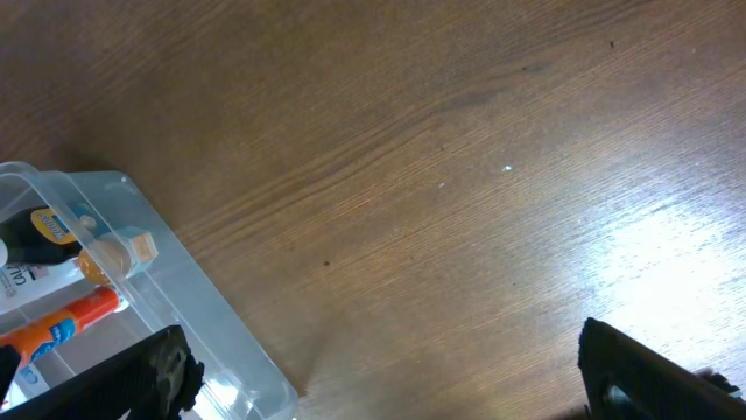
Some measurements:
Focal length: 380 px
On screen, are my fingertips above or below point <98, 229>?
The fingertips appear below point <98, 229> in the image.
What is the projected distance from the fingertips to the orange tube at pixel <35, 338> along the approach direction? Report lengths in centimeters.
13.9 centimeters more.
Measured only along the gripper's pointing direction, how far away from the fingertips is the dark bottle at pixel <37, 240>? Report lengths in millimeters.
Roughly 193 millimeters ahead of the tips.
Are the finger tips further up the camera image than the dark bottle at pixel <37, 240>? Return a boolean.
False.
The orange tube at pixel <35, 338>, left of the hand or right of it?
left
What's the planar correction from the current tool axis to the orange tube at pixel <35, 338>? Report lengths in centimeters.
You'd move 24.9 centimeters to the left and 13.2 centimeters down.
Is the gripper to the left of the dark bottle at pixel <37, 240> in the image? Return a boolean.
False
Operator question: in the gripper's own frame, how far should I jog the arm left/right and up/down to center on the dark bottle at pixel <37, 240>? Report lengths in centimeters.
The sideways and vertical offset from the gripper's axis to the dark bottle at pixel <37, 240> is 27.1 centimeters to the left and 7.9 centimeters down.
